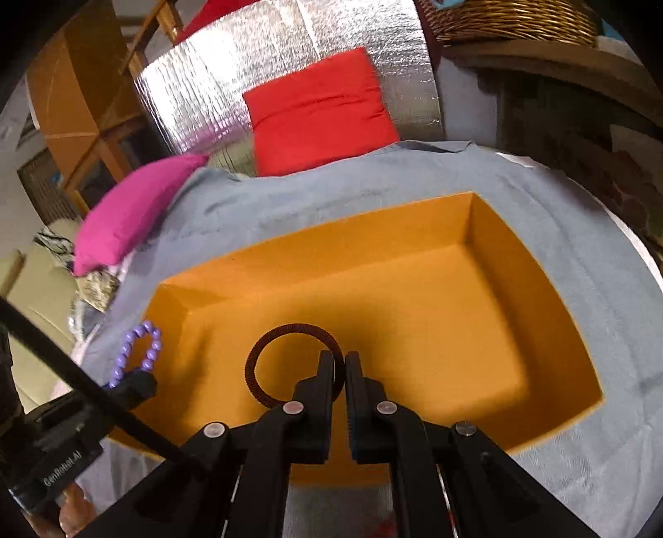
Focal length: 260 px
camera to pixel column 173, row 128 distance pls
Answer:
I'd estimate 26.1 inches.
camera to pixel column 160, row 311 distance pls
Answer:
I'd estimate 10.0 inches.
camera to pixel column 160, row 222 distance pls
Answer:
I'd estimate 18.6 inches.
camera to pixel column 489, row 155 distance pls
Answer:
I'd estimate 14.5 inches.
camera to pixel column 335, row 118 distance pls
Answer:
I'd estimate 21.9 inches.
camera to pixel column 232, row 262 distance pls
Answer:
I'd estimate 9.7 inches.
